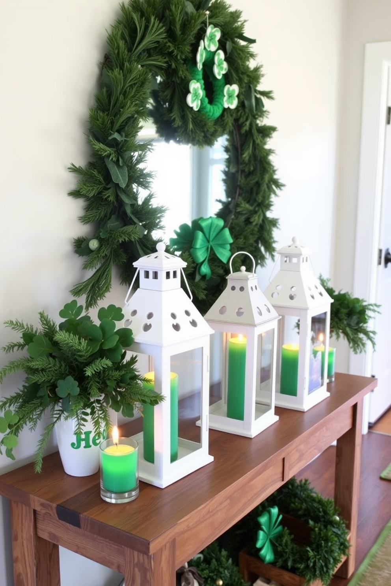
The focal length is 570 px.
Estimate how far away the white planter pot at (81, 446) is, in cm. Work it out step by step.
Endpoints: (74, 420), (74, 476)
Physical size ~ 11.6 cm
Size in pixels = 476 - 420 = 56 px
Depth = focal length * physical size / size in pixels = 570 * 11.6 / 56 = 118.1 cm
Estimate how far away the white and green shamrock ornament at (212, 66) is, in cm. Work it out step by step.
Endpoints: (219, 29), (202, 114)
Physical size ~ 24.4 cm
Size in pixels = sqrt((219 - 202)**2 + (114 - 29)**2) = 87 px
Depth = focal length * physical size / size in pixels = 570 * 24.4 / 87 = 159.9 cm
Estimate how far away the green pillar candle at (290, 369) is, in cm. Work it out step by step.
Endpoints: (290, 343), (288, 395)
Physical size ~ 15.6 cm
Size in pixels = sqrt((290 - 288)**2 + (395 - 343)**2) = 52 px
Depth = focal length * physical size / size in pixels = 570 * 15.6 / 52 = 171.0 cm
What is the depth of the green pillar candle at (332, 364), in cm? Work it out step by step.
Endpoints: (331, 347), (330, 382)
Physical size ~ 12.2 cm
Size in pixels = sqrt((331 - 330)**2 + (382 - 347)**2) = 35 px
Depth = focal length * physical size / size in pixels = 570 * 12.2 / 35 = 198.7 cm
